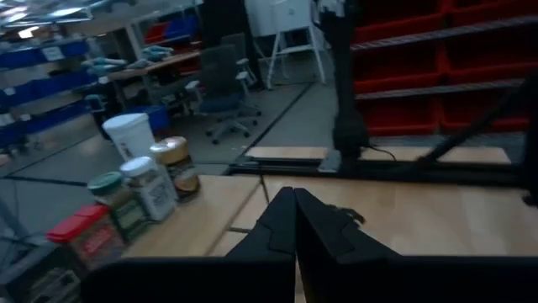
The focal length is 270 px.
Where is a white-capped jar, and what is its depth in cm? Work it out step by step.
Position in the image: (146, 182)
Edges: (133, 159), (169, 213)
Apparent span = sqrt((169 - 133)^2 + (213 - 159)^2) = 65 px
Physical span: about 10.8 cm
Distance = focal length * physical span / apparent span = 270 * 10.8 / 65 = 44.9 cm
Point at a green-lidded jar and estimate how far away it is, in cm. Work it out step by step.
Position in the image: (113, 194)
Edges: (100, 175), (141, 233)
Apparent span = sqrt((141 - 100)^2 + (233 - 175)^2) = 71 px
Physical span: about 10.9 cm
Distance = focal length * physical span / apparent span = 270 * 10.9 / 71 = 41.5 cm
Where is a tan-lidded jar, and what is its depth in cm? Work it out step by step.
Position in the image: (169, 150)
Edges: (164, 139), (194, 192)
Apparent span = sqrt((194 - 164)^2 + (192 - 139)^2) = 61 px
Physical span: about 10.9 cm
Distance = focal length * physical span / apparent span = 270 * 10.9 / 61 = 48.2 cm
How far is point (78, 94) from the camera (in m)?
5.431
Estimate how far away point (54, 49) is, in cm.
502.3
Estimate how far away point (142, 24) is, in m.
5.609
